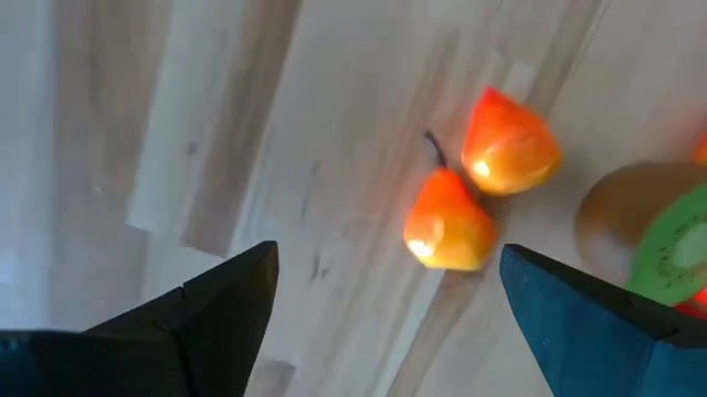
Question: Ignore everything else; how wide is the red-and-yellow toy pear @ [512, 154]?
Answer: Maybe 30 millimetres.

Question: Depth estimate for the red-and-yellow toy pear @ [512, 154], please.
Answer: The camera is 109 millimetres from the red-and-yellow toy pear @ [512, 154].

